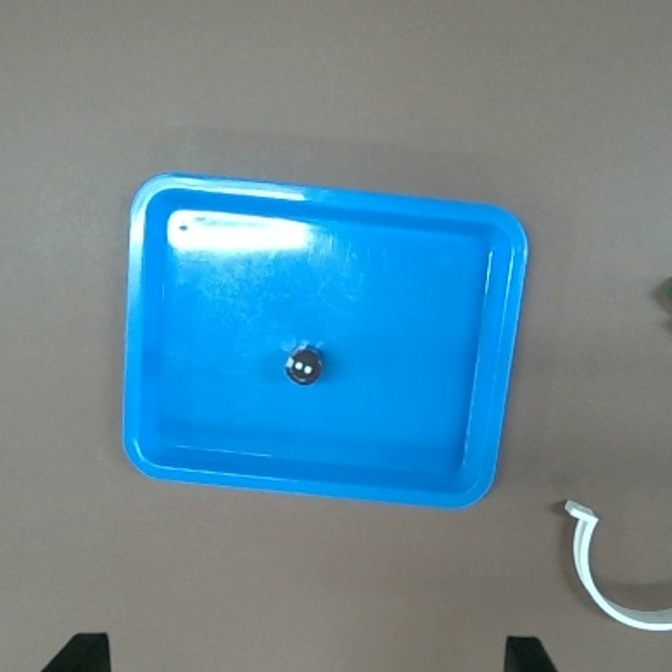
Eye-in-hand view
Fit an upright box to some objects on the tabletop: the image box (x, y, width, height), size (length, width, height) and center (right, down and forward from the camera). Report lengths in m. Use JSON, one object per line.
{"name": "blue plastic tray", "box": [124, 174, 405, 334], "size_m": [0.330, 0.260, 0.029], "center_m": [-0.015, 0.009, 0.593]}

